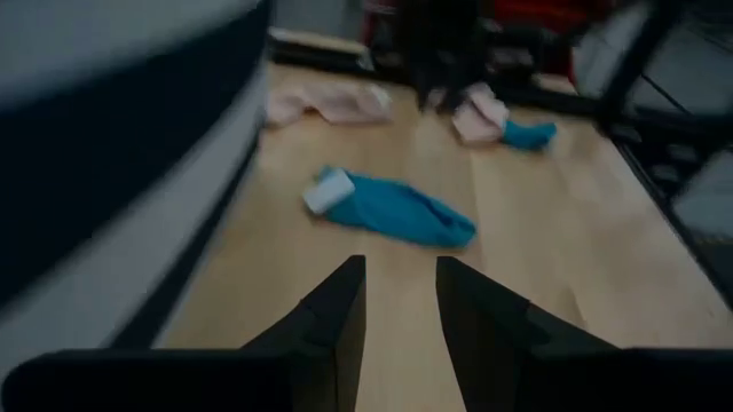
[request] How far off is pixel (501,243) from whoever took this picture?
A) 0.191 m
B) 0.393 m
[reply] B
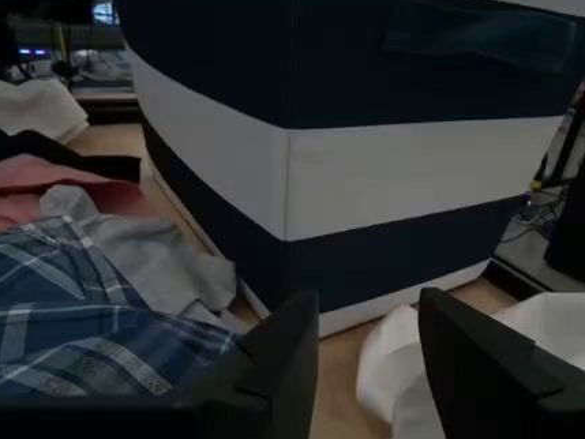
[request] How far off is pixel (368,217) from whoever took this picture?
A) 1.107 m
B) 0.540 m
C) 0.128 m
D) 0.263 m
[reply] D
